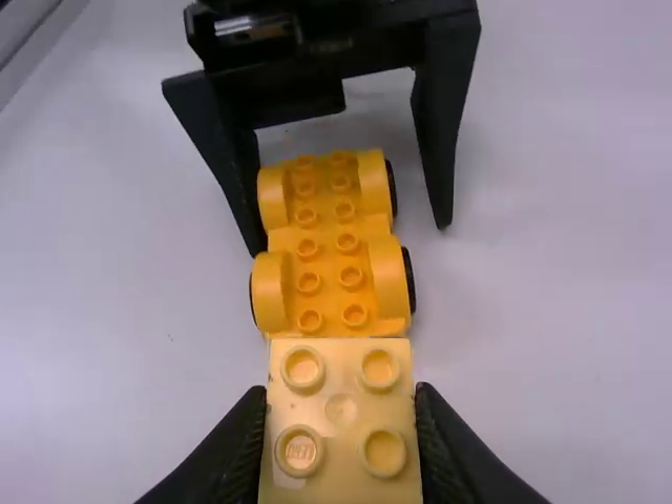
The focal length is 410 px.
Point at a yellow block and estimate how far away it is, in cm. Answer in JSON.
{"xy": [341, 440], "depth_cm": 8.3}
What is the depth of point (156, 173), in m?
0.24
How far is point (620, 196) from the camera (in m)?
0.18
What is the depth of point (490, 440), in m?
0.14
